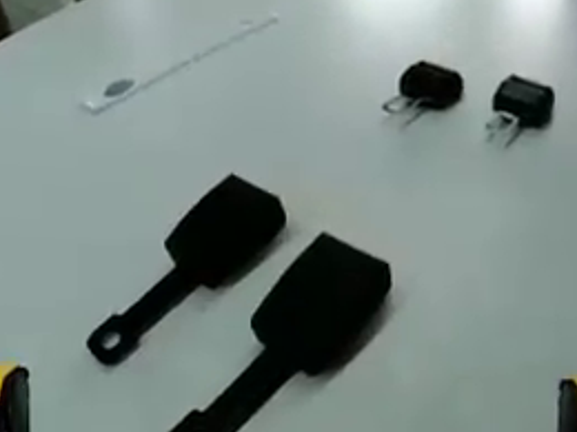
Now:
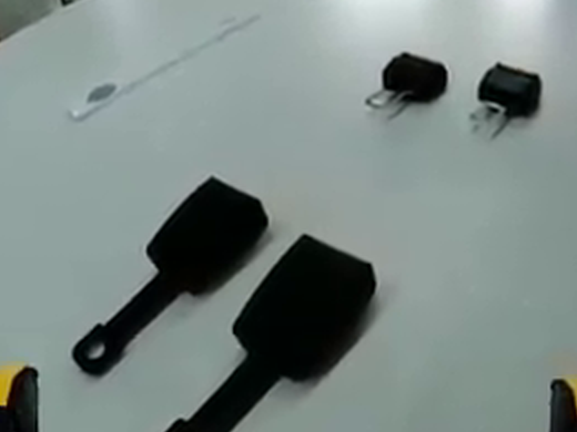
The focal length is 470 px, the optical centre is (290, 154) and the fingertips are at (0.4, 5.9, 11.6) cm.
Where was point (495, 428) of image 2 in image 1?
[504, 428]
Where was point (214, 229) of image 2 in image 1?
[232, 224]
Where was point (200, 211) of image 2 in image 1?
[219, 207]
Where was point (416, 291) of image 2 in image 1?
[429, 292]
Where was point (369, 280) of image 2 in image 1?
[385, 279]
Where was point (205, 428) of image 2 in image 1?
[219, 419]
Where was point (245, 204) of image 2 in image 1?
[264, 202]
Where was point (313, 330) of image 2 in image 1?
[329, 326]
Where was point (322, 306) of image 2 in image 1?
[339, 303]
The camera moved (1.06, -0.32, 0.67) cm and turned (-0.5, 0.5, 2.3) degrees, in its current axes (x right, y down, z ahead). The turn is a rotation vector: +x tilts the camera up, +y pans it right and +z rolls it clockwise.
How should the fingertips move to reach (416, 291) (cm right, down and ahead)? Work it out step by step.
Same point in image 1: (429, 292)
Lens distortion: too large to triangulate
Depth by eye ≈ 26.1 cm
Right of the camera ≈ 7.4 cm
Down from the camera ≈ 8.0 cm
From the fingertips = (right, down, depth) - fingertips = (7.4, 8.0, 26.1) - (0.4, 5.9, 11.6) = (7.0, 2.1, 14.5) cm
Between the fingers? no
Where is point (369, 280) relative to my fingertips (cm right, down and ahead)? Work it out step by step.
Same point in image 1: (385, 279)
Lens distortion: too large to triangulate
Depth by eye ≈ 24.8 cm
Right of the camera ≈ 4.3 cm
Down from the camera ≈ 6.9 cm
From the fingertips = (right, down, depth) - fingertips = (4.3, 6.9, 24.8) - (0.4, 5.9, 11.6) = (3.9, 1.0, 13.2) cm
Between the fingers? no
